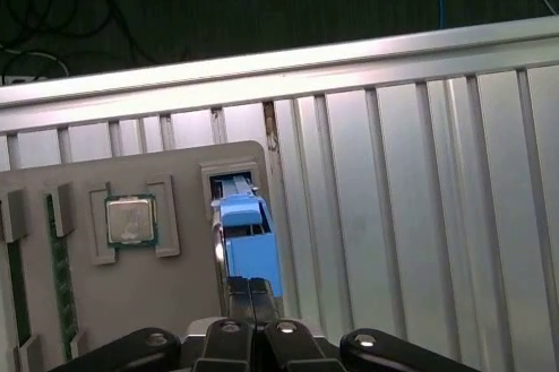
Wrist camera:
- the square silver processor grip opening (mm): 34
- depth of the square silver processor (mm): 324
